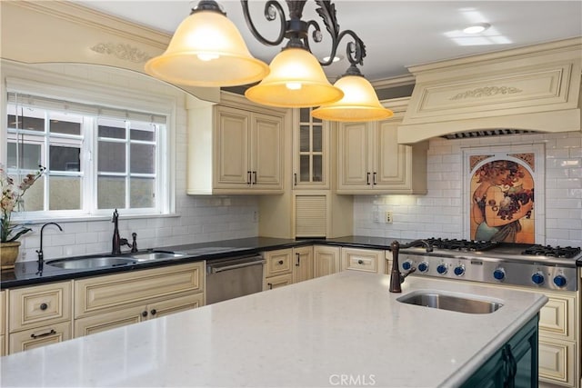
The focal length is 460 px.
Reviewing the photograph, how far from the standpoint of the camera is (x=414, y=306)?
6.56 ft

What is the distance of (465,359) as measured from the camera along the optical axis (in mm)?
1380

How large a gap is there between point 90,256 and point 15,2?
5.55 ft

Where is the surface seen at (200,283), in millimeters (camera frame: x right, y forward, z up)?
(-662, 3391, -658)

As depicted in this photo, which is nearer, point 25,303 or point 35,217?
point 25,303

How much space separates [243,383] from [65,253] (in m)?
2.54

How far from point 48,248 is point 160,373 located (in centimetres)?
231

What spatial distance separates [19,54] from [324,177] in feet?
9.20

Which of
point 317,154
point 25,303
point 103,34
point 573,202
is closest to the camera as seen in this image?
point 25,303

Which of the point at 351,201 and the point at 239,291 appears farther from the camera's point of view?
the point at 351,201

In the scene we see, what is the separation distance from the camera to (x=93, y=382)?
1.20m

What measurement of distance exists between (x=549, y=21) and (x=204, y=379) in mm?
3137

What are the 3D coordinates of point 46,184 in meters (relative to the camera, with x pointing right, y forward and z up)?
(-1.74, 3.30, 0.06)

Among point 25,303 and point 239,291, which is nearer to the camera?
point 25,303

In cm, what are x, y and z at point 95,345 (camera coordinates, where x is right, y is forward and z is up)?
(-62, 148, -48)

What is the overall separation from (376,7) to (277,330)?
214 cm

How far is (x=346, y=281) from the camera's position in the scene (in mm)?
2543

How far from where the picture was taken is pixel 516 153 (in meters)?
3.97

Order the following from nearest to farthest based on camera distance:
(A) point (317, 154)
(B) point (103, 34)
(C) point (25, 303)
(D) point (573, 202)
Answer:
(C) point (25, 303) < (B) point (103, 34) < (D) point (573, 202) < (A) point (317, 154)

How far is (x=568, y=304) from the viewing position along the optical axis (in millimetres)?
3100

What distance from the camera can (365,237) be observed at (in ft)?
15.5

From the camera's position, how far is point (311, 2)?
2.81 metres

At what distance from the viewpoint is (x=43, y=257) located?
3.10m
